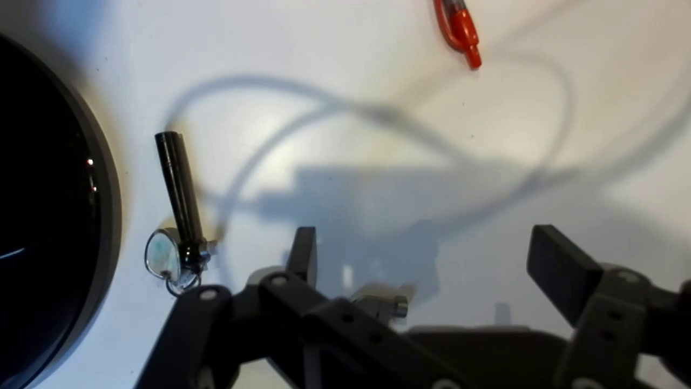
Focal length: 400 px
What is the distance between the camera and point (251, 363)? ~22.6 centimetres.
Depth of point (291, 56) from the viewer? ~22.5 centimetres.
i need the depth for point (208, 133) ~22.5 centimetres.
what is distance of point (245, 187) to the camera ~22.7 centimetres.
distance camera point (641, 181) ~23.5 centimetres.
What's the spatial distance between point (568, 188) and point (208, 133)? ~21.2 centimetres.
Quick check: how far is point (251, 363) from point (245, 187)? ~10.1 centimetres.
How far off is point (557, 127) from point (641, 181)? ~6.0 centimetres.
